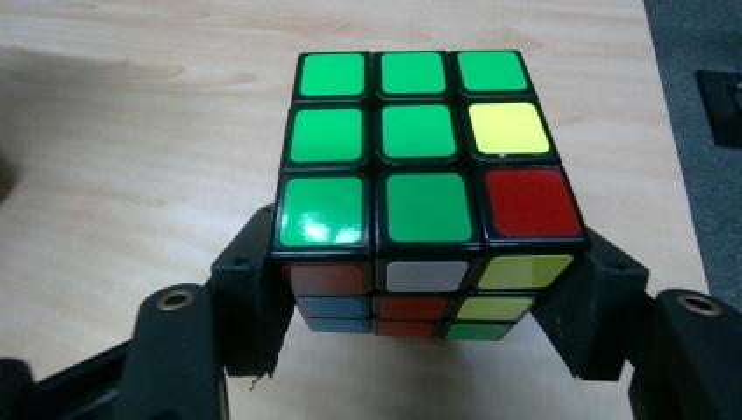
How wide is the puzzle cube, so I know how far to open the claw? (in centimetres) approx. 5.4cm
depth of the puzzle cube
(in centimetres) approx. 6.6cm
